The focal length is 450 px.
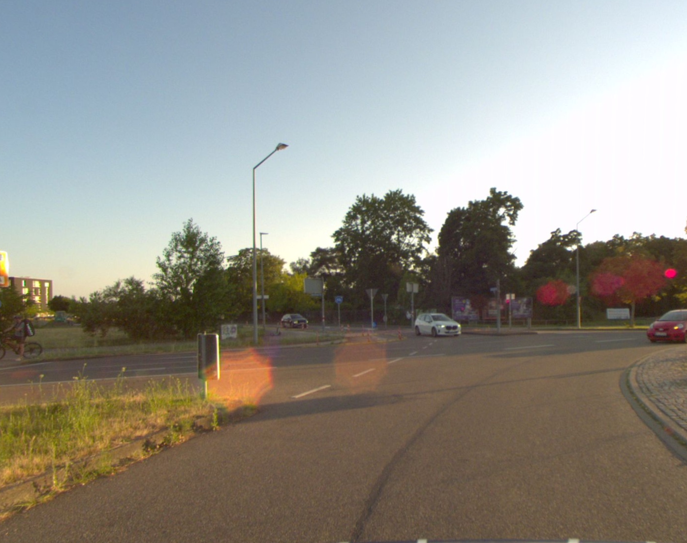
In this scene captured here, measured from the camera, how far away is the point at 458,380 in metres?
10.2

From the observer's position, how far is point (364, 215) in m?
65.7

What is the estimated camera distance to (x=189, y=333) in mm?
31422

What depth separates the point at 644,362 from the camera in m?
11.4

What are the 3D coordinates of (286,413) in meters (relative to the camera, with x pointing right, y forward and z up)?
(-0.91, 7.81, -2.44)

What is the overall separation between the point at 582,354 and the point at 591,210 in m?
25.8

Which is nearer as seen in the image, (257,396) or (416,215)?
(257,396)

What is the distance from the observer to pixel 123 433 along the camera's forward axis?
622 centimetres

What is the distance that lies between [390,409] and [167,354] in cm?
1641

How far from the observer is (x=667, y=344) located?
1681 cm

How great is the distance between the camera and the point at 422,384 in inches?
393

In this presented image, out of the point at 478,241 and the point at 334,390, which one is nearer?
the point at 334,390

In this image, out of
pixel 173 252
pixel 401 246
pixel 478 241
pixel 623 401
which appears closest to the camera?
pixel 623 401

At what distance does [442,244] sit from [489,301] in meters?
9.64

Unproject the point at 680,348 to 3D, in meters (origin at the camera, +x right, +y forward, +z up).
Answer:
(12.94, 15.02, -2.86)

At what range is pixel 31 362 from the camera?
20.5 metres

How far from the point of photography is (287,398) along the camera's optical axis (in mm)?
9136

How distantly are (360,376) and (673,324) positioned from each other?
14.9 metres

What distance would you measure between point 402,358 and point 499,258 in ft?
109

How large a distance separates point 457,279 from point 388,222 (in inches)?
616

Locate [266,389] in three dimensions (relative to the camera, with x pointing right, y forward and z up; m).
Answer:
(-1.64, 10.40, -2.69)

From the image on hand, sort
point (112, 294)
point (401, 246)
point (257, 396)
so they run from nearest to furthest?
point (257, 396) < point (112, 294) < point (401, 246)

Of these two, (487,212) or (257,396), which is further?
(487,212)
